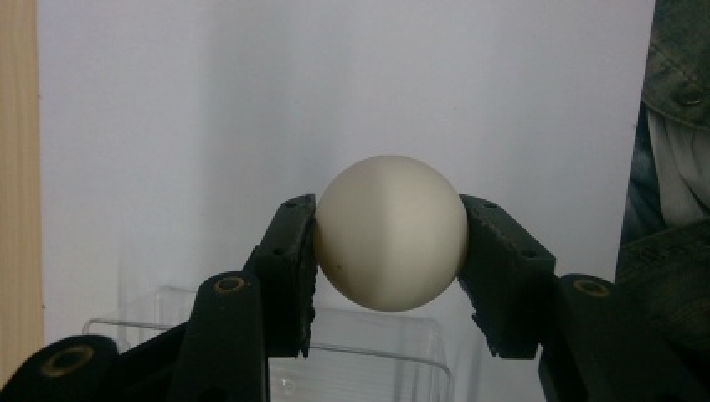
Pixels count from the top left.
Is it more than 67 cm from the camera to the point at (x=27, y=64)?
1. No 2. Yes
1.
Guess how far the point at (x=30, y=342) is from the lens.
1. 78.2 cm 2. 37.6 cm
2.
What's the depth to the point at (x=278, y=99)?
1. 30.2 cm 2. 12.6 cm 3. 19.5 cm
1.
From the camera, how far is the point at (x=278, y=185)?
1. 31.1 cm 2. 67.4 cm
1.
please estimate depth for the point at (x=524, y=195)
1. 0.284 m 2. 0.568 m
1.
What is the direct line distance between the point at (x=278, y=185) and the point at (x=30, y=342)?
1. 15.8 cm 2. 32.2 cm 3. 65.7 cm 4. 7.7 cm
2.
